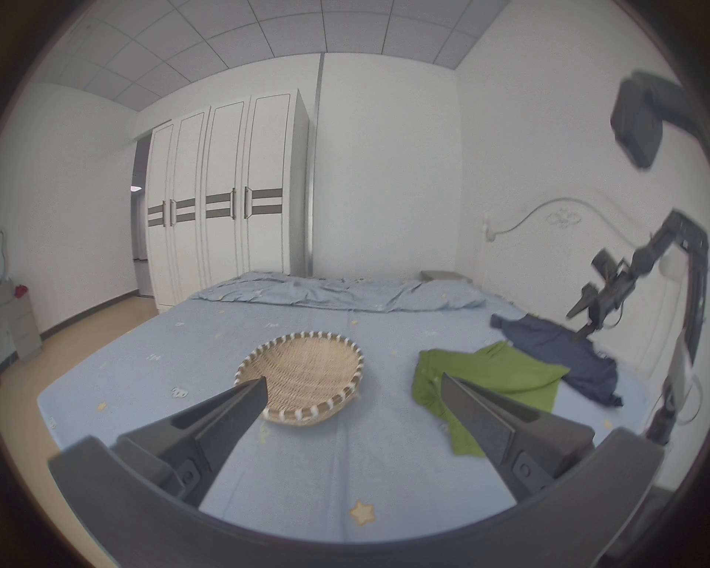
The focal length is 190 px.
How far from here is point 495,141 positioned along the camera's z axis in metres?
1.072

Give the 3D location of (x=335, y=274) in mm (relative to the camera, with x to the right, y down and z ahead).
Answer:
(-196, -107, 1939)

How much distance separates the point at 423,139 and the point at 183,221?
7.840 ft

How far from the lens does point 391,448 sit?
0.881ft

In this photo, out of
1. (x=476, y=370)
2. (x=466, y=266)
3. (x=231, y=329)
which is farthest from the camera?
(x=466, y=266)

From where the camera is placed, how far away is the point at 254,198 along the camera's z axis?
124.1cm

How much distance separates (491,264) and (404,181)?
113.2cm

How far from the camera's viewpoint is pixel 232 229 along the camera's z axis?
4.229ft

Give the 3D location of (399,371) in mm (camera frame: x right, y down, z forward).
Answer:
(119, 232, 480)

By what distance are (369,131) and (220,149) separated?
1.373 m

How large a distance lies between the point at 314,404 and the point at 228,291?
33.62 inches

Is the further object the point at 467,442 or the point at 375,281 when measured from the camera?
the point at 375,281

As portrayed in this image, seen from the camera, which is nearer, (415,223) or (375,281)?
(375,281)

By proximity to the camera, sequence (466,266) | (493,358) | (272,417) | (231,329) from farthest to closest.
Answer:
(466,266) → (231,329) → (493,358) → (272,417)

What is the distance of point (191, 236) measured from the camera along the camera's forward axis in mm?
1274

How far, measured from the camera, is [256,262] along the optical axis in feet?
4.480

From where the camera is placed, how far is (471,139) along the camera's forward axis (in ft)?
4.566

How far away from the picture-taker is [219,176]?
1.176 m

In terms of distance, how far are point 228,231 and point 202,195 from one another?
0.404 m

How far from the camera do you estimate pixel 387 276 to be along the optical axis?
1.942 metres

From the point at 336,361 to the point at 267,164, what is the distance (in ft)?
4.670

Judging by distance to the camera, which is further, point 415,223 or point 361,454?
point 415,223

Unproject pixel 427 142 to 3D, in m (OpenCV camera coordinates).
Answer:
(0.739, -1.453, 1.617)
